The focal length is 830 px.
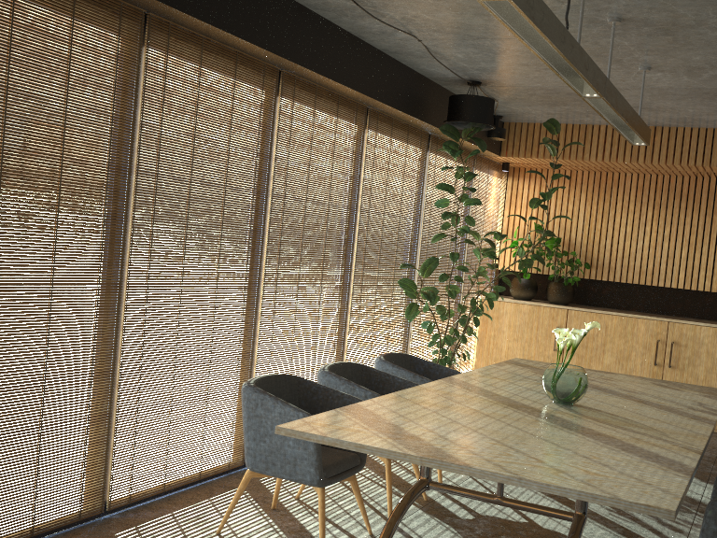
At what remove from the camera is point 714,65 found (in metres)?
6.47

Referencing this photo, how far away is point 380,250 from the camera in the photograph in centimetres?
813

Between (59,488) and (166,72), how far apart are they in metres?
2.56

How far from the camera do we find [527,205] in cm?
1129

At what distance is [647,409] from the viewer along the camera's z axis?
529cm

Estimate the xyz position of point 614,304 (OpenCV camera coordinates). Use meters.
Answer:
(3.43, 0.48, 10.92)

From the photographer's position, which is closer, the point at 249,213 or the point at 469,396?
the point at 469,396

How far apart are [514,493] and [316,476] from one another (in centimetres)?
228

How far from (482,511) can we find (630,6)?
3.57m

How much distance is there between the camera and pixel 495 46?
6.62m

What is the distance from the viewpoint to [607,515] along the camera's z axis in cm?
601

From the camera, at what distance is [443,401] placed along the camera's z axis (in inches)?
195

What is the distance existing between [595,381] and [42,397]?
13.1 ft

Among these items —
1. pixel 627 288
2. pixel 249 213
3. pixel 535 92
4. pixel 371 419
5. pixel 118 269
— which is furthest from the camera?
pixel 627 288

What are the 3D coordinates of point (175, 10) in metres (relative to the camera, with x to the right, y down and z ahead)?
(-1.06, -1.51, 4.92)

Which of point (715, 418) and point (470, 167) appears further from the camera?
point (470, 167)

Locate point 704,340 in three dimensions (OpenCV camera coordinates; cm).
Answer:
(411, 85, 965)

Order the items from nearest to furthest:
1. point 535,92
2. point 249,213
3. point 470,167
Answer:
point 249,213 < point 535,92 < point 470,167

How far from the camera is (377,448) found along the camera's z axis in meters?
3.67

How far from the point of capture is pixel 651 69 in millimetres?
6769

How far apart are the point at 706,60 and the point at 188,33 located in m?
3.90

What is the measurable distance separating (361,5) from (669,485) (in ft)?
12.9

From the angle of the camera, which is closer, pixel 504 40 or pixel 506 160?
pixel 504 40
